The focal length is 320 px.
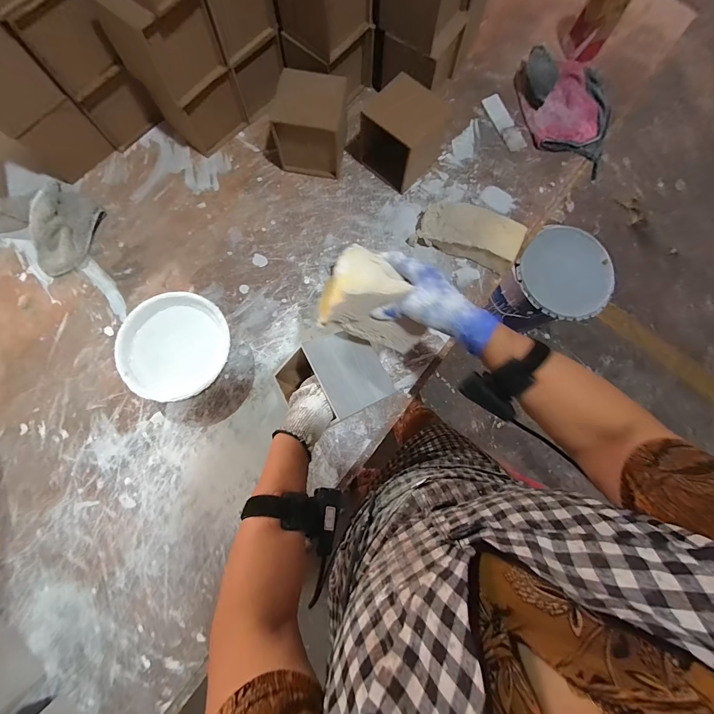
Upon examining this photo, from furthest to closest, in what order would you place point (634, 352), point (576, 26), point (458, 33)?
point (634, 352) > point (576, 26) > point (458, 33)

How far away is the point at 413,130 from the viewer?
0.612m

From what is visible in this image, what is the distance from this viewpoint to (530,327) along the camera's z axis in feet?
4.277

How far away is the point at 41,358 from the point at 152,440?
246mm

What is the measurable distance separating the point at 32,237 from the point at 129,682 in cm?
73.9

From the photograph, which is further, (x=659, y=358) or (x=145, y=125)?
(x=659, y=358)

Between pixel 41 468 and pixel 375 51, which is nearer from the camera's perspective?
pixel 41 468

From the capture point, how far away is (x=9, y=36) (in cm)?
43.4

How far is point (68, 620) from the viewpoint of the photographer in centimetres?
48.2

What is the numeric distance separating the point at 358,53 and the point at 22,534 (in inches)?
40.32

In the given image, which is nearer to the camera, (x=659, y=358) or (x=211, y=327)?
(x=211, y=327)

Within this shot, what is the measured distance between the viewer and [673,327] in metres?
1.317

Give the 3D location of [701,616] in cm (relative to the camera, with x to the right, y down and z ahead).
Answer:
(16.2, 12.2, 15.1)

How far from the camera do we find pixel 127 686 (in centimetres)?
46.7

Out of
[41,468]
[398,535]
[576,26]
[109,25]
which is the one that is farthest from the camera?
[576,26]

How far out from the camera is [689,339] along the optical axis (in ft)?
4.242

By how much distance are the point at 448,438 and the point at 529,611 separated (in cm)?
46.9

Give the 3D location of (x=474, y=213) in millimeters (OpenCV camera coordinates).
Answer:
(208, -255, 571)

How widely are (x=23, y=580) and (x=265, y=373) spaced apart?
18.74 inches

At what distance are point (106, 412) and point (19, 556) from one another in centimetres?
24.4

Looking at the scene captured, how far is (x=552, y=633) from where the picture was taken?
0.166 m

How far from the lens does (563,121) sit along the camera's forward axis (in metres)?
0.652

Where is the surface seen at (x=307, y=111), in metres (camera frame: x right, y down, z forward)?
(-0.082, -0.409, 0.536)
